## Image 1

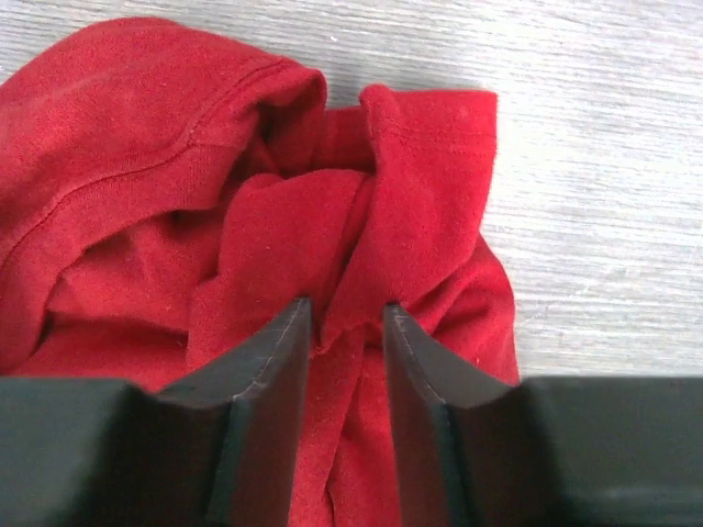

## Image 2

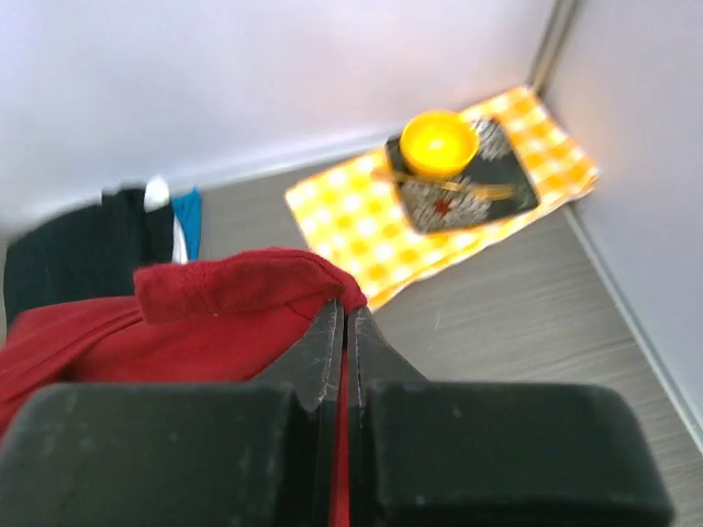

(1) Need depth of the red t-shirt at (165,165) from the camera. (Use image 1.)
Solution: That's 134 mm.
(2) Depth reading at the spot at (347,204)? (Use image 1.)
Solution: Depth: 136 mm.
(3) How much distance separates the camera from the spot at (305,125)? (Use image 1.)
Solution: I'd estimate 164 mm.
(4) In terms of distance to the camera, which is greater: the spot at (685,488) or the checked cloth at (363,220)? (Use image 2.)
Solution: The checked cloth at (363,220), I'd say.
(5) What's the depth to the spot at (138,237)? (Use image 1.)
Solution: 141 mm or so.
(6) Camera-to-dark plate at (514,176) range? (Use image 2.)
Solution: Somewhere near 648 mm.
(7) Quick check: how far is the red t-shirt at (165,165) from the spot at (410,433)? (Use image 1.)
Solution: Around 109 mm.
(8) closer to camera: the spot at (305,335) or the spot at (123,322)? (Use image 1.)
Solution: The nearer one is the spot at (305,335).
